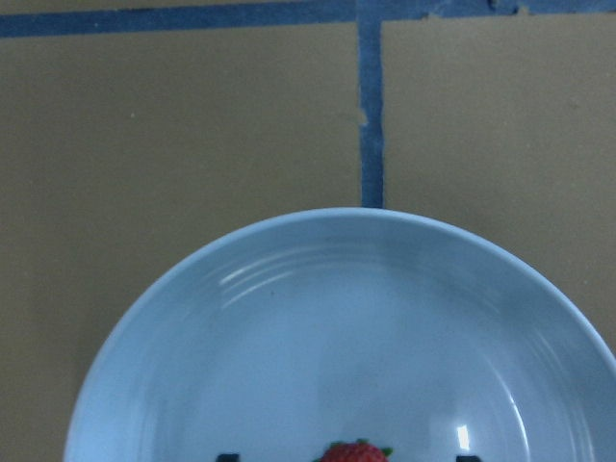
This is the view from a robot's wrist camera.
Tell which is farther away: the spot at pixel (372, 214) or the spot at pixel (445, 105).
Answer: The spot at pixel (445, 105).
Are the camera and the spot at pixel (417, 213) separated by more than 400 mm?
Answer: No.
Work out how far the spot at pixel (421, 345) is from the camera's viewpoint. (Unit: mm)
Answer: 168 mm.
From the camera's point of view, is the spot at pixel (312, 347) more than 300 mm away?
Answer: No.
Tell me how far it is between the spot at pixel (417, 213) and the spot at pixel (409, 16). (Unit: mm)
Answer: 78 mm.
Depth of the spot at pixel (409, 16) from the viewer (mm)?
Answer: 176 mm.
